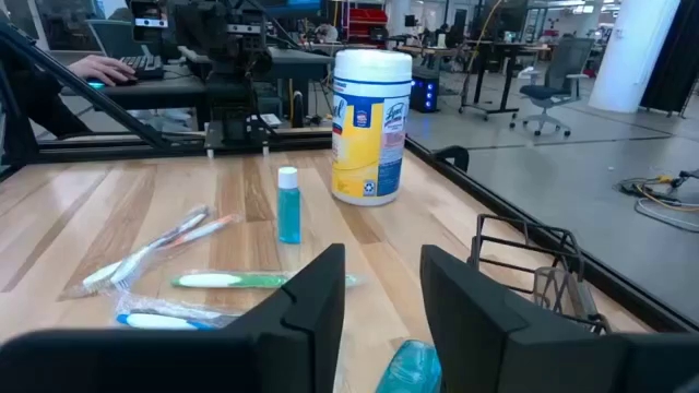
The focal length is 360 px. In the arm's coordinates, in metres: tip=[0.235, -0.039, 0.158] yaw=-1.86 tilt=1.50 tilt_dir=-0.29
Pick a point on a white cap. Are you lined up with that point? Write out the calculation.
White cap: pixel (287, 170)
Spot straight below the gripper: below the picture
Error right in the picture ≈ -0.079 m
Error up in the picture ≈ 0.299 m
Picture right, in the arm's axes = (cos(yaw), sin(yaw)) = (cos(-1.86), sin(-1.86)) = (-0.285, -0.958)
Picture up, in the arm's axes = (-sin(yaw), cos(yaw)) = (0.958, -0.285)
Move = error right × picture right + error up × picture up = -0.079 × (-0.285, -0.958) + 0.299 × (0.958, -0.285) = (0.309, -0.010) m
Target = tip + move = (0.235, -0.039) + (0.309, -0.010) = (0.544, -0.049) m
Distance to move = √(0.309² + (-0.010)²) = 0.309 m
Lined up (within 0.02 m)? 0.309 ≥ 0.02, so no
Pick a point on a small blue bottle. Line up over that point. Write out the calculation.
Small blue bottle: pixel (289, 194)
Spot straight below the gripper: below the picture
Error right in the picture ≈ -0.076 m
Error up in the picture ≈ 0.285 m
Picture right, in the arm's axes = (cos(yaw), sin(yaw)) = (cos(-1.86), sin(-1.86)) = (-0.285, -0.958)
Picture up, in the arm's axes = (-sin(yaw), cos(yaw)) = (0.958, -0.285)
Move = error right × picture right + error up × picture up = -0.076 × (-0.285, -0.958) + 0.285 × (0.958, -0.285) = (0.295, -0.008) m
Target = tip + move = (0.235, -0.039) + (0.295, -0.008) = (0.530, -0.047) m
Distance to move = √(0.295² + (-0.008)²) = 0.295 m
Lined up to begin with (within 0.02 m)? 0.295 ≥ 0.02, so no
